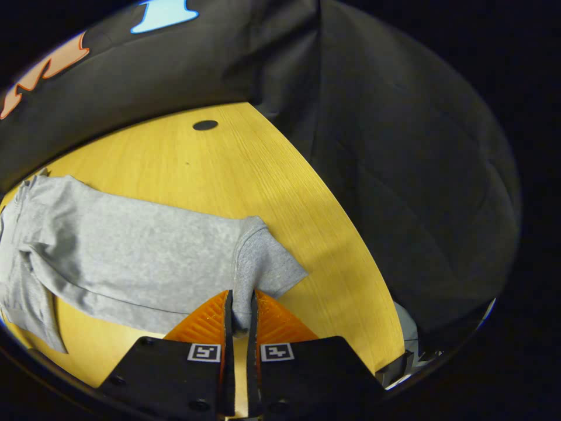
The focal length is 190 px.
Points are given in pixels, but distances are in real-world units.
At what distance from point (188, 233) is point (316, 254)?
5.69 inches

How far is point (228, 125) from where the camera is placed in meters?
0.364

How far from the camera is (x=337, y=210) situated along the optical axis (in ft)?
0.844

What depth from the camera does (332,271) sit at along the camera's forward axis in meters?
0.198

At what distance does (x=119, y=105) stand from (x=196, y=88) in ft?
0.669

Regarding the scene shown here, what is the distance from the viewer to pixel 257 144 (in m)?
0.331

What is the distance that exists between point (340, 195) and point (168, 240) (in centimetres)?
65.1

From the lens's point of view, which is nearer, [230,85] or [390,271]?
[230,85]

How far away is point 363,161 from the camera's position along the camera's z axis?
1.819 feet

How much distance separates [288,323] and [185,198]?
0.212 meters

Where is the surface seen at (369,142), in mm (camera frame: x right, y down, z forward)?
(282, -229, 501)

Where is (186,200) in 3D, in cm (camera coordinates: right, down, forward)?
(-12.2, -1.6, 22.7)

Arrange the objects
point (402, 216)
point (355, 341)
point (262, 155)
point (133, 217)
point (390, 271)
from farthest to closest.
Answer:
1. point (390, 271)
2. point (402, 216)
3. point (262, 155)
4. point (133, 217)
5. point (355, 341)

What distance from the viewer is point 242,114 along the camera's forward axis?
0.411m

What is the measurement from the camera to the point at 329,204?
262 mm

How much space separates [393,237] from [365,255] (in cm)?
43.9

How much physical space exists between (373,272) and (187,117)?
503mm

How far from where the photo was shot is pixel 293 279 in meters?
0.170

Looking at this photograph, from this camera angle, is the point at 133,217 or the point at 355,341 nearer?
the point at 355,341

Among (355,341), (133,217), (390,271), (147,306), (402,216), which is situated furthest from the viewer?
(390,271)

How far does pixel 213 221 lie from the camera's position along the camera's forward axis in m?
0.198

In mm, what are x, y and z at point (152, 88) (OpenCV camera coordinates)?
(-277, -341, 281)

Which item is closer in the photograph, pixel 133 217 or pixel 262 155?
pixel 133 217
